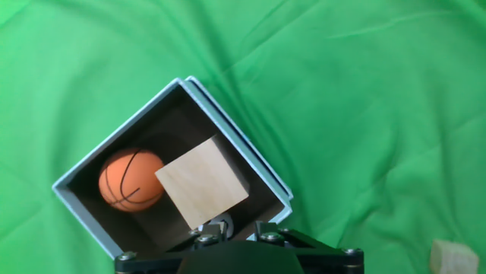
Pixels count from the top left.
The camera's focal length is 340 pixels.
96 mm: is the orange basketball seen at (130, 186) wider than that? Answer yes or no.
no

